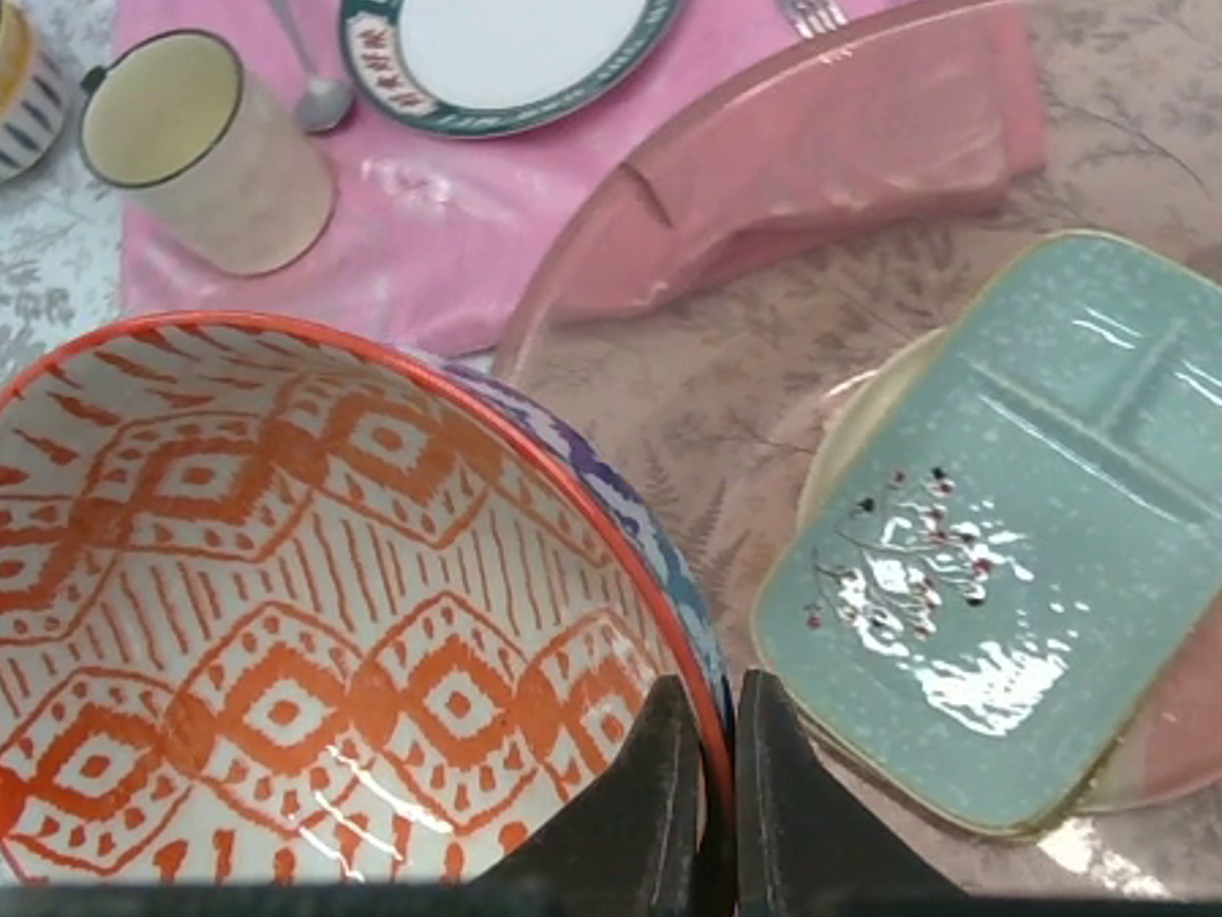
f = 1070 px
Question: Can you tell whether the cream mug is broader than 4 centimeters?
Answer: yes

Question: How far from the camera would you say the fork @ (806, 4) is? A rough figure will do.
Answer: Looks like 53 centimeters.

